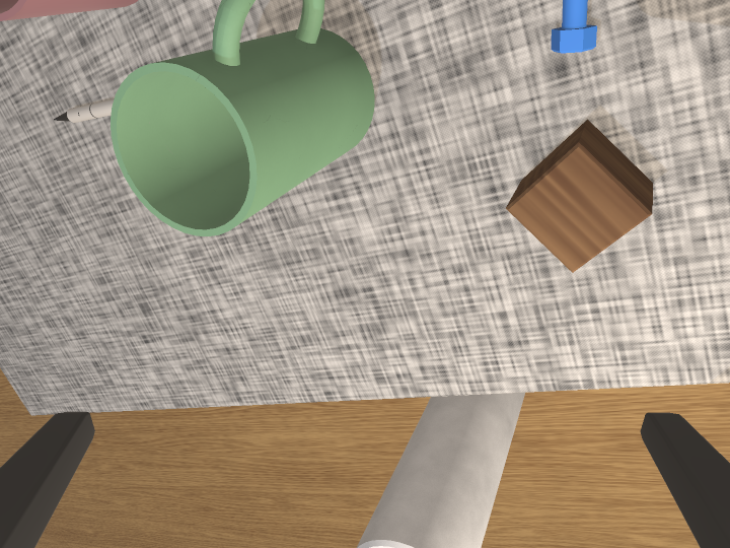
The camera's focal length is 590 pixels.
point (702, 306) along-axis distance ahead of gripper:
17 centimeters
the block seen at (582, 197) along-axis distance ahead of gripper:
16 centimeters
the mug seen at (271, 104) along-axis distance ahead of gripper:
16 centimeters
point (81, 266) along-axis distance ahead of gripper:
33 centimeters
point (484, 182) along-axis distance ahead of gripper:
22 centimeters
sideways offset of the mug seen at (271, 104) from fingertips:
left by 4 centimeters
